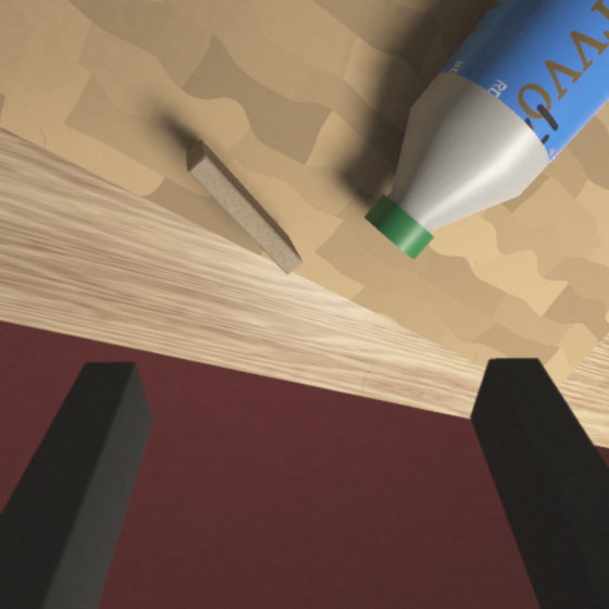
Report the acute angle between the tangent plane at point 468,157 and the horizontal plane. 37°.
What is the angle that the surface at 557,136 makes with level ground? 21°.
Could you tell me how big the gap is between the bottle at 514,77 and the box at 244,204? 0.03m.
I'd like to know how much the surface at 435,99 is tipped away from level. 79°.
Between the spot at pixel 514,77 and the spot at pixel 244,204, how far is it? 0.11m.
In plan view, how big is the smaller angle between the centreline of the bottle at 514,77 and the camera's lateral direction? 50°.
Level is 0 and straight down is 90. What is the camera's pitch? 58°.
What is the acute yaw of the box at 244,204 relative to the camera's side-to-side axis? 52°.
